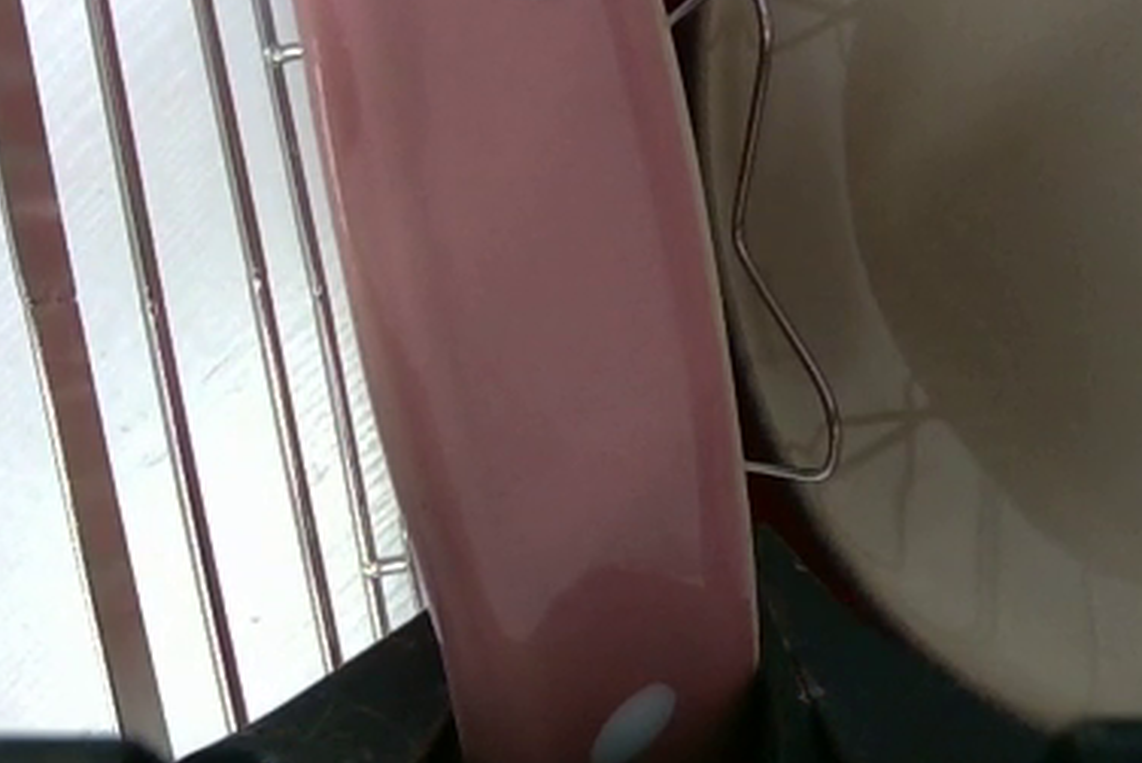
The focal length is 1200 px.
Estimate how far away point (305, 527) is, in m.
0.275
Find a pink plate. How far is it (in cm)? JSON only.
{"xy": [490, 71], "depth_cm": 7.9}
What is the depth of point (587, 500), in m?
0.086
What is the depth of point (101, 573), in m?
0.276
